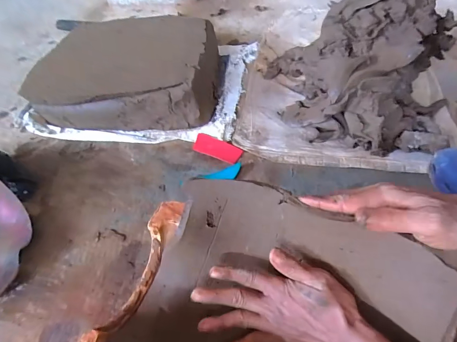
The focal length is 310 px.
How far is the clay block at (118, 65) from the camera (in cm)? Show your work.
Edges: (20, 89), (219, 81)
Real size ≈ 49.3 cm
Size in the image = √((219 - 20)² + (89 - 81)²) = 199 px
Distance from the camera = focal length × real size / size in the image = 310 × 49.3 / 199 = 76.8 cm
